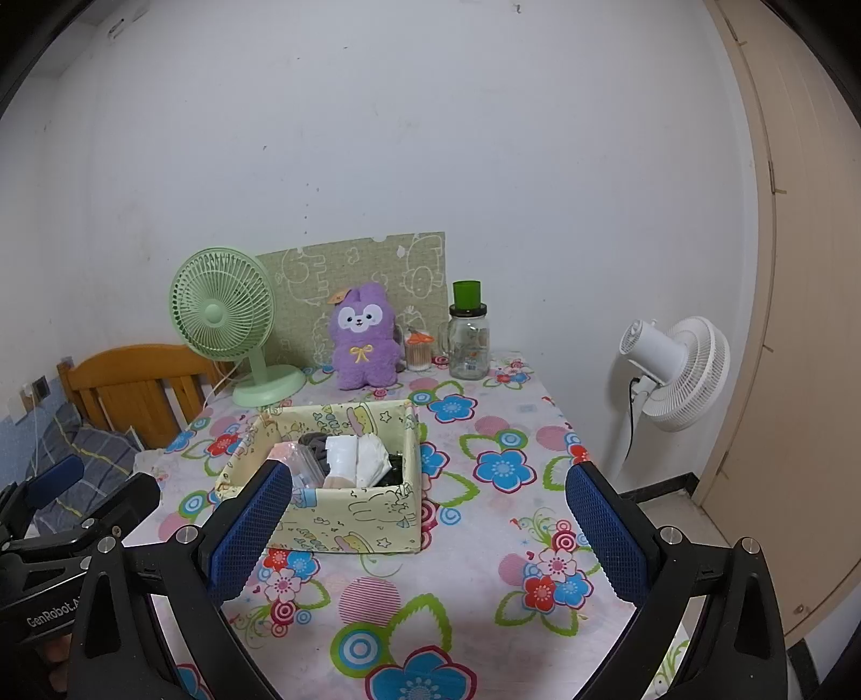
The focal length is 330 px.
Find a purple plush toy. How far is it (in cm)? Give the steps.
Pixel: (366, 353)
Endpoints: (331, 338), (392, 333)
Apparent span = √((392 - 331)² + (338 - 333)²) = 61 px
Real span ≈ 12.5 cm
Distance from the camera = focal length × real span / apparent span = 330 × 12.5 / 61 = 67.6 cm
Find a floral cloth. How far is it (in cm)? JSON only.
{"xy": [506, 603], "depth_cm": 23.6}
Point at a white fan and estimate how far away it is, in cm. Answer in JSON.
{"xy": [683, 363], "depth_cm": 58.4}
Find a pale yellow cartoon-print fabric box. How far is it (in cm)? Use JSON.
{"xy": [381, 518], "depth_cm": 27.1}
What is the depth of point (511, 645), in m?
0.195
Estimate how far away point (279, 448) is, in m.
0.372
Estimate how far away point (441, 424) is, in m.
0.515
